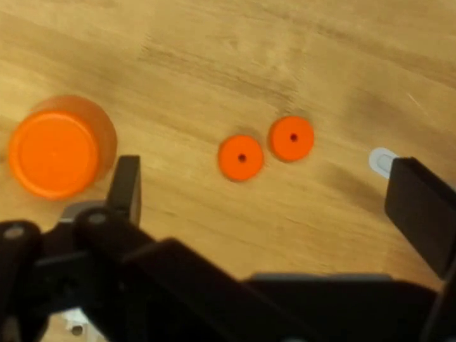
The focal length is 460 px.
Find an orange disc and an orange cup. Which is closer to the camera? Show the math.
Orange disc: pixel (240, 158), depth ≈ 38.5 cm
Orange cup: pixel (63, 142), depth ≈ 28.9 cm
Comparison: 28.9 < 38.5
Answer: orange cup
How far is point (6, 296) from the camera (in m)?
0.088
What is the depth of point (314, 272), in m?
0.414
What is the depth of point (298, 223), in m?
0.399
